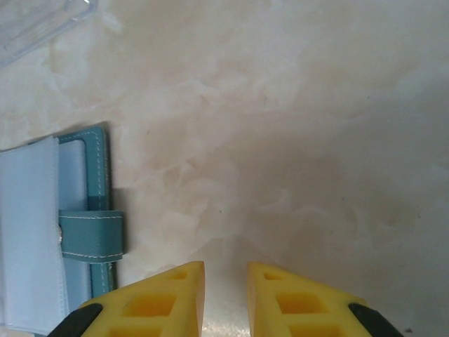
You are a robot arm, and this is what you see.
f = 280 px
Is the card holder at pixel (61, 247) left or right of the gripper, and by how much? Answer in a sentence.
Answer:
With respect to the gripper tips, the lateral displacement of the card holder at pixel (61, 247) is 7.4 centimeters to the left.
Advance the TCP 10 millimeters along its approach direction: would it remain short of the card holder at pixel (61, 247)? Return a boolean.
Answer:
True
